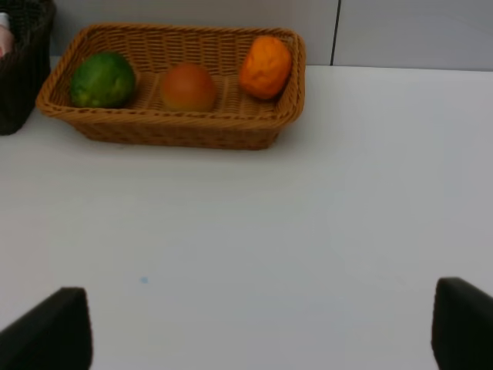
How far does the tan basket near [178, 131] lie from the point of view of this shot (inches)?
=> 20.7 in
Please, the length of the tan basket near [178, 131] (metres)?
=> 0.301 m
